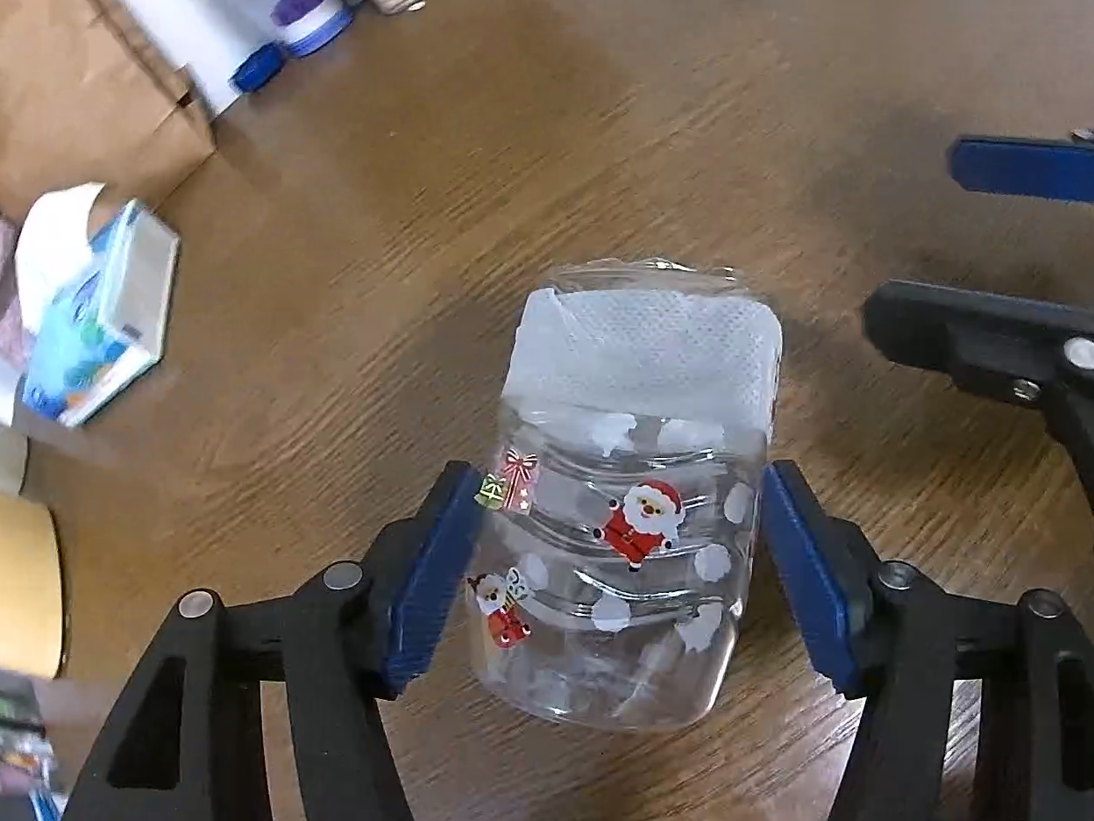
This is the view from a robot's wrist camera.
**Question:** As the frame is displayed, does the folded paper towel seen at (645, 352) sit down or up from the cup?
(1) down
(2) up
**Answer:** (2) up

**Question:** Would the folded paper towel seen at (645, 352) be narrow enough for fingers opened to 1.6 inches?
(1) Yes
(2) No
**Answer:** (1) Yes

